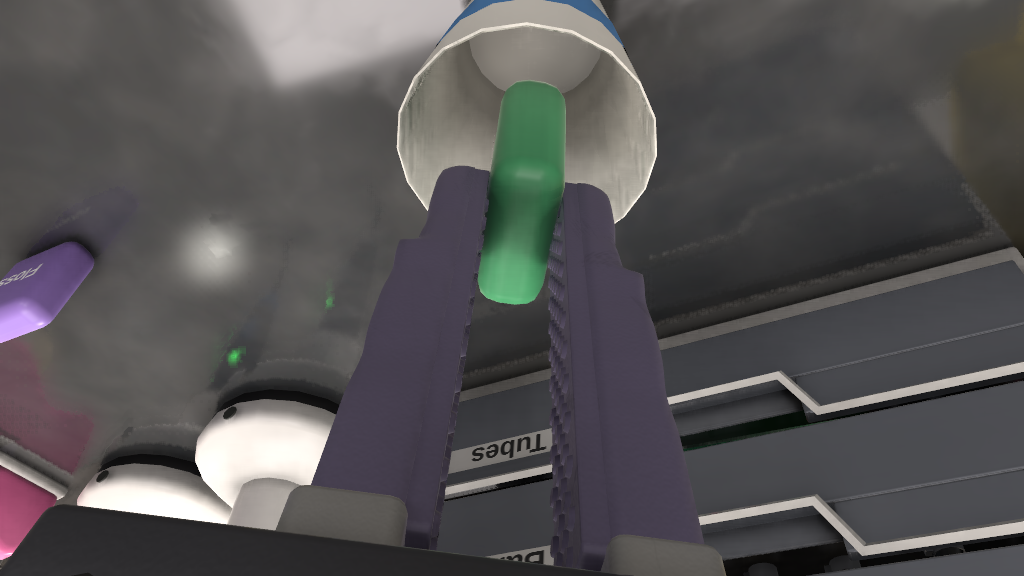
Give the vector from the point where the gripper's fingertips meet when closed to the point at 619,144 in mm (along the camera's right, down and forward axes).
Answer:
(30, -24, 47)

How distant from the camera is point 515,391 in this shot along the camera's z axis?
0.34 m

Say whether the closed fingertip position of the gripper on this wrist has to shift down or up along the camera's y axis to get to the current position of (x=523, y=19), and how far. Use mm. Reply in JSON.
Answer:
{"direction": "up", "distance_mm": 44}

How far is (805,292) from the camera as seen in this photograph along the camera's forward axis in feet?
1.03

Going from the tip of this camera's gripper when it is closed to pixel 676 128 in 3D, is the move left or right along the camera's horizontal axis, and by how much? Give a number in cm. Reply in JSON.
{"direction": "right", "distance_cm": 5.8}

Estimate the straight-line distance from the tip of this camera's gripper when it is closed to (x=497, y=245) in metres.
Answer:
0.01

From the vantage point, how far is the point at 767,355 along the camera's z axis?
0.968ft

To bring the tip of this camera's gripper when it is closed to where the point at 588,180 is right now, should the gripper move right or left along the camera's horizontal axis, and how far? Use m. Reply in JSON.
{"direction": "right", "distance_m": 0.021}

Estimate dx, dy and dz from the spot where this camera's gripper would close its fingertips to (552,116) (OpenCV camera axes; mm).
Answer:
(7, -20, -4)

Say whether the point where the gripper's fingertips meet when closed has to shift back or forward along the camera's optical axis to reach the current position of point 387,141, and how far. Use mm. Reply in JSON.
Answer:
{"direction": "forward", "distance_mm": 108}

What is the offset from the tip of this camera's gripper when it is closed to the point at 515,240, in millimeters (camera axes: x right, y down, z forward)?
(-1, 8, -11)

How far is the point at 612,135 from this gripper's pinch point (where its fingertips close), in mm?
67

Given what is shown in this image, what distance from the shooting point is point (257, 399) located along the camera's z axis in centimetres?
37.5

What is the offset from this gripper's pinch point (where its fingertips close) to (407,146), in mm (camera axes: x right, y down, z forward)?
(-30, -20, 28)

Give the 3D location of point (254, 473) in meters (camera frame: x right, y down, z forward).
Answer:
(-0.131, 0.094, 0.367)

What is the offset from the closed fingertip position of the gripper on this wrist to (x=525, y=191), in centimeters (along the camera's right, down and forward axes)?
(0.1, -0.1, -1.9)

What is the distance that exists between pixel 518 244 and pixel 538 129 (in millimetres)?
25

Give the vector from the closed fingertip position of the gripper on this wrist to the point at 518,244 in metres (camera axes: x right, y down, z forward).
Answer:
(-0.001, 0.009, -0.010)
